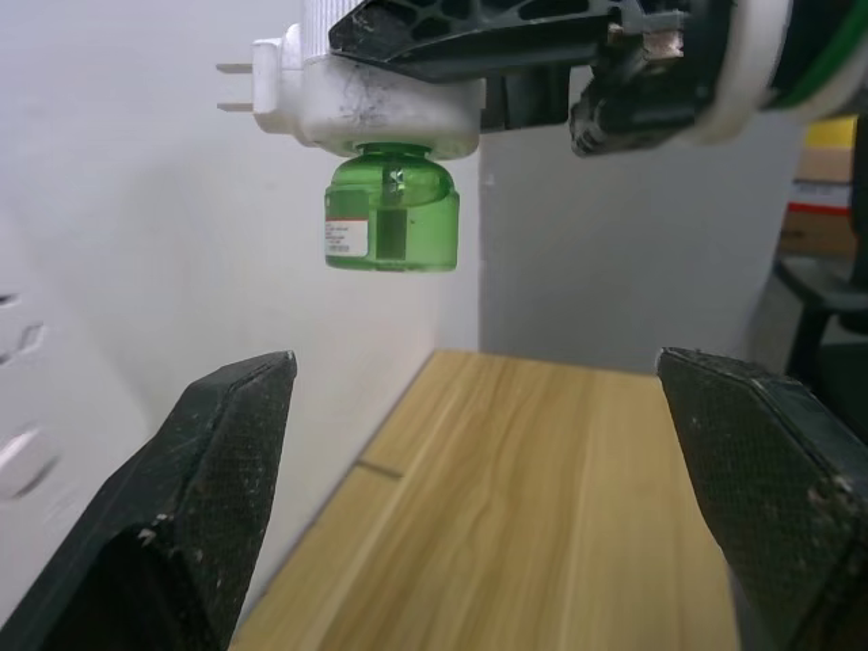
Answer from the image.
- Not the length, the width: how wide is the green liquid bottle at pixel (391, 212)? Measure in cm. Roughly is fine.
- Around 4 cm, I'd say.
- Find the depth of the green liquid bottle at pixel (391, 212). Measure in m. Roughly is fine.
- I'd say 0.14 m.
